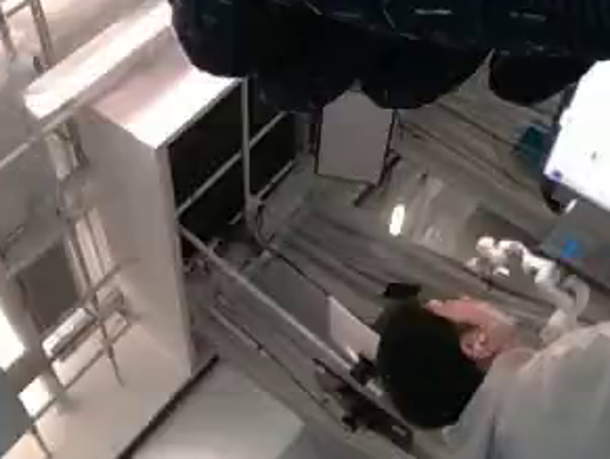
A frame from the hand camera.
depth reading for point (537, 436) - 1.10 metres
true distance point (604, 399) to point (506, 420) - 0.13 metres
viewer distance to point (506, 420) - 1.12 metres
